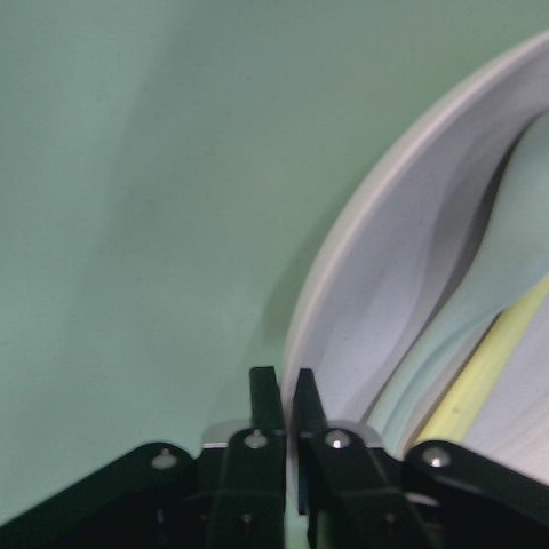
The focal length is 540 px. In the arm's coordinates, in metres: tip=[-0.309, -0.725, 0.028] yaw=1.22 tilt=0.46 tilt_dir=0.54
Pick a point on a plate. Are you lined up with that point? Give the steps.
Plate: pixel (398, 248)
Spot straight below the gripper: (249, 351)
Offset right in the image ≈ 0.048 m
Offset up in the image ≈ 0.034 m
Image right, in the arm's axes = (cos(yaw), sin(yaw)) = (cos(1.22), sin(1.22)) = (0.344, 0.939)
Image up, in the arm's axes = (-sin(yaw), cos(yaw)) = (-0.939, 0.344)
Move = offset right · image right + offset up · image up = 0.048 · (0.344, 0.939) + 0.034 · (-0.939, 0.344) = (-0.015, 0.057) m
New position = tip + move = (-0.309, -0.725) + (-0.015, 0.057) = (-0.324, -0.668) m
Distance to move = √((-0.015)² + 0.057²) = 0.059 m
Lined up (within 0.02 m)? 0.059 ≥ 0.02, so no
